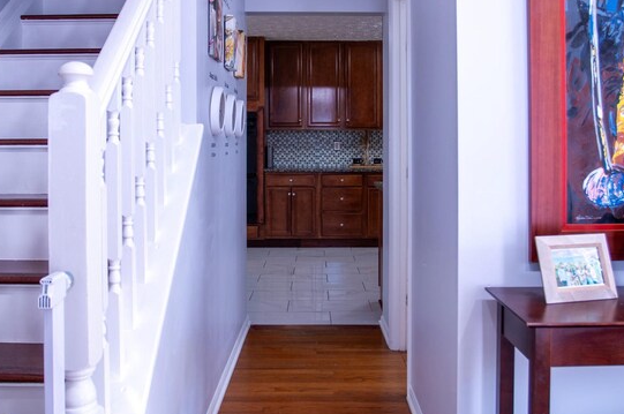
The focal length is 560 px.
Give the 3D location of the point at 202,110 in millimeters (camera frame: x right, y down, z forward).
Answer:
(-471, -416, 2366)

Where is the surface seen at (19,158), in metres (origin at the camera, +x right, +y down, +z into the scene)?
(-1.09, -0.18, 2.04)

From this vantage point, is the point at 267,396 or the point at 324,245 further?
the point at 324,245

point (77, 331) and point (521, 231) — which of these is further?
point (521, 231)

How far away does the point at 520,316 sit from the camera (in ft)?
4.93

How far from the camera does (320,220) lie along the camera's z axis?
7072mm

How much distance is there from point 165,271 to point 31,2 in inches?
77.5

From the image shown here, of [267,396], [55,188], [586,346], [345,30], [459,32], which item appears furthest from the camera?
[345,30]

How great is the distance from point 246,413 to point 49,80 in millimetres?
1768

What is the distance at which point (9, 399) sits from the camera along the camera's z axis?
1387 mm

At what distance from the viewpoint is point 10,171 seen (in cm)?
203

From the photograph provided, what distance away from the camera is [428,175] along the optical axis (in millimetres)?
2275

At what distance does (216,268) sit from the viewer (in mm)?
2616

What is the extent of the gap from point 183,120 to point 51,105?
3.77 feet

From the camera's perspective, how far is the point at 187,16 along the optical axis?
218 cm

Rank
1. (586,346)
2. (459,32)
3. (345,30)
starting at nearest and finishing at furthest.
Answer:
(586,346) < (459,32) < (345,30)

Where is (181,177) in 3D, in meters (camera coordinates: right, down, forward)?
(-0.45, -0.10, 1.92)

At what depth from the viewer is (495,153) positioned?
1830 millimetres

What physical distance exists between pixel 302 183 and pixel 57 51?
185 inches

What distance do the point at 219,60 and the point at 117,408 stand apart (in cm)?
190

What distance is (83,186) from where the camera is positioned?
105cm

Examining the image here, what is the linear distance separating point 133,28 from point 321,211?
18.7 feet

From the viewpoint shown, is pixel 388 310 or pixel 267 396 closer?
pixel 267 396
